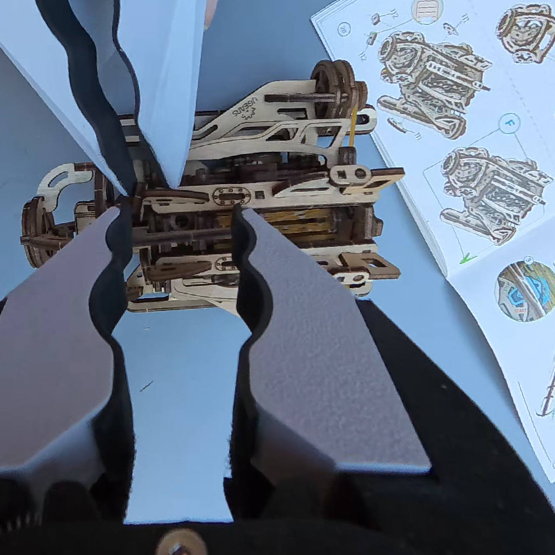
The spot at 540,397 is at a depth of thirty centimetres.
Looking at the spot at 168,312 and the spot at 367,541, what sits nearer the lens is the spot at 367,541.
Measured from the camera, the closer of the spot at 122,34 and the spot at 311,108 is the spot at 122,34.
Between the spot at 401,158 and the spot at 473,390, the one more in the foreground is the spot at 401,158.
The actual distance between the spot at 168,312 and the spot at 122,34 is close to fifteen centimetres.
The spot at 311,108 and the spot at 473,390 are nineteen centimetres apart.
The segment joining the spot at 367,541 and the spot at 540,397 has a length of twenty-eight centimetres.
